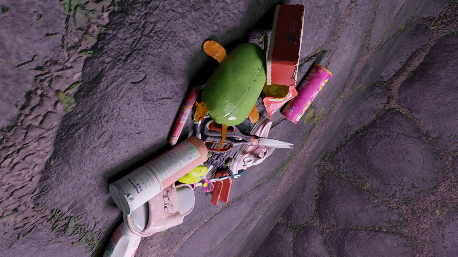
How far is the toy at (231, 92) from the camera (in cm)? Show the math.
Opposite edges: (266, 34), (219, 150)
True size across the line of sight ~ 25.5 cm
Apparent size = sqrt((266 - 219)**2 + (150 - 34)**2) = 125 px
Focal length ~ 330 px
Distance = focal length * true size / apparent size = 330 * 25.5 / 125 = 67.3 cm
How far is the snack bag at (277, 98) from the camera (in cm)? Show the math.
Opposite edges: (271, 84), (271, 118)
True size across the line of sight ~ 10.2 cm
Apparent size = 118 - 84 = 34 px
Distance = focal length * true size / apparent size = 330 * 10.2 / 34 = 99.0 cm
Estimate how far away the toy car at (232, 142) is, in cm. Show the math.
Opposite edges: (201, 138), (258, 138)
True size across the line of sight ~ 13.7 cm
Apparent size = 258 - 201 = 57 px
Distance = focal length * true size / apparent size = 330 * 13.7 / 57 = 79.3 cm
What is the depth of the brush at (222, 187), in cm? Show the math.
Opposite edges: (224, 170), (217, 205)
True size across the line of sight ~ 11.5 cm
Apparent size = sqrt((224 - 217)**2 + (205 - 170)**2) = 36 px
Distance = focal length * true size / apparent size = 330 * 11.5 / 36 = 105.4 cm
